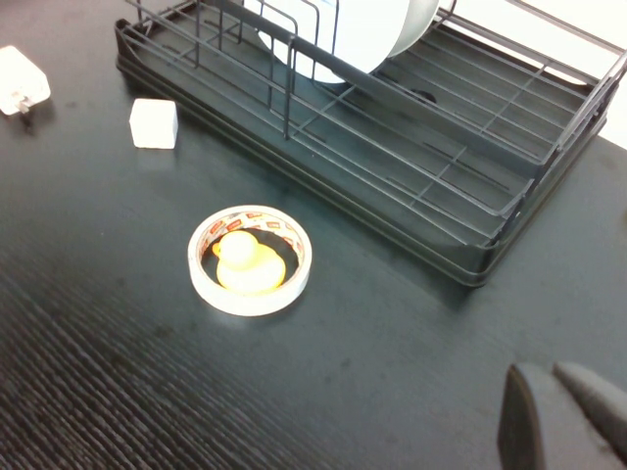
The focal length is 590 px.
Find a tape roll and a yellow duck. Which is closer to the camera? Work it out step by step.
Tape roll: pixel (262, 217), depth ≈ 48.7 cm
Yellow duck: pixel (251, 269), depth ≈ 43.6 cm
Depths: 43.6 < 48.7
Answer: yellow duck
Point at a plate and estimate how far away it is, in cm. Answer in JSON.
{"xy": [368, 29], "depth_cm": 58.2}
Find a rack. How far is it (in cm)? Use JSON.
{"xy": [443, 147], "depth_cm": 56.9}
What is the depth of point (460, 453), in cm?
39.1
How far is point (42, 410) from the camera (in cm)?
38.2
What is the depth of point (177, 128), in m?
0.558
